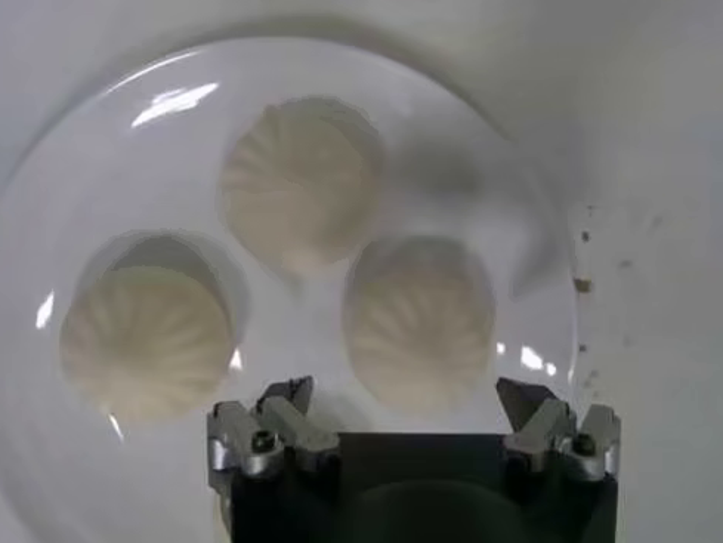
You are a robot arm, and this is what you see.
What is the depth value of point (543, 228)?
26.5 cm
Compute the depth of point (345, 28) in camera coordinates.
26.7 cm
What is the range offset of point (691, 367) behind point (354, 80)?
4.7 cm
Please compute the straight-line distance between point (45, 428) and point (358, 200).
20.5 cm
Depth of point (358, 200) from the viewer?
26.1 cm
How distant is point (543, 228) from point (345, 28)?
15.5 cm
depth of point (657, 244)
28.8 cm
